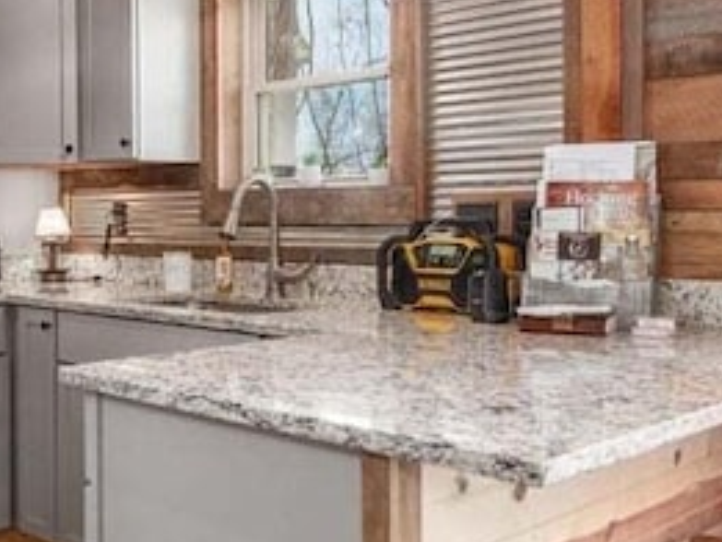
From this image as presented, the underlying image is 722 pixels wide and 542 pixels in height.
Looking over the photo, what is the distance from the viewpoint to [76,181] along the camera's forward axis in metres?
4.15

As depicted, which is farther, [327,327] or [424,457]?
[327,327]

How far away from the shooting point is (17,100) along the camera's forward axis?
3591 mm

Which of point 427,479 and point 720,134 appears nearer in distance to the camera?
point 427,479

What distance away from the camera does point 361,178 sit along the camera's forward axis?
3.31 m

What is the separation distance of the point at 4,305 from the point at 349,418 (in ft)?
7.93

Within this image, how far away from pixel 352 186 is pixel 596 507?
171 cm

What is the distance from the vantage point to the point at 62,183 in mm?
4215

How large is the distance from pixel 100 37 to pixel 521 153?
5.28 ft

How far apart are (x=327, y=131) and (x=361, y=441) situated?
227 cm

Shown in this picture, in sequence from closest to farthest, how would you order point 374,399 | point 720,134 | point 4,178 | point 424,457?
point 424,457 → point 374,399 → point 720,134 → point 4,178

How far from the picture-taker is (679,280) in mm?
2485

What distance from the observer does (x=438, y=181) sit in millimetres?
3027

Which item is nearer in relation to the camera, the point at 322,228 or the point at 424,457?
the point at 424,457

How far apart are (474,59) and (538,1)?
241 mm

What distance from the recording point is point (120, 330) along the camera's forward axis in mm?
3013

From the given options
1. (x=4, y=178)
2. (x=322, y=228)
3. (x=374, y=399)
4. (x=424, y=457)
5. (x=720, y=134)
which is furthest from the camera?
(x=4, y=178)

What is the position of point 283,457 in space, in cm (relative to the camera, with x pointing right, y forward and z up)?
(-11, 141, -26)

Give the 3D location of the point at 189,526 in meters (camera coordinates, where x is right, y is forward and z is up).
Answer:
(-0.27, 1.54, -0.39)

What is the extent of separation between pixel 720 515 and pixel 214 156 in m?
2.12

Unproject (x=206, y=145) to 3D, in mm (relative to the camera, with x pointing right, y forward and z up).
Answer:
(-567, 3632, 458)

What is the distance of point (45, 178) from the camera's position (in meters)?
4.19

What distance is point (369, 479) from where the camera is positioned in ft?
4.27
